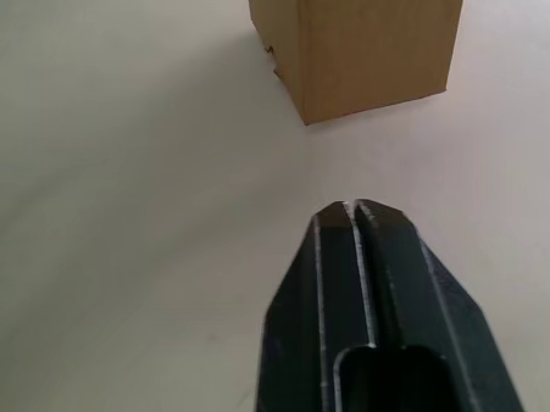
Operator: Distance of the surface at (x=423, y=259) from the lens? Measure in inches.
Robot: 2.8 in
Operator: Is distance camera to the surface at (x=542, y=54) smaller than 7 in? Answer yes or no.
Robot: No
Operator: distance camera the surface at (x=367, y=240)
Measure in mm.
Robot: 75 mm
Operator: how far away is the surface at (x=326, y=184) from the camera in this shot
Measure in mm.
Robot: 203 mm
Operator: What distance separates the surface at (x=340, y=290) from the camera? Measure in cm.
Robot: 6.6 cm
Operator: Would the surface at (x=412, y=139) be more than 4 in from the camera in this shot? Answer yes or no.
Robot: Yes
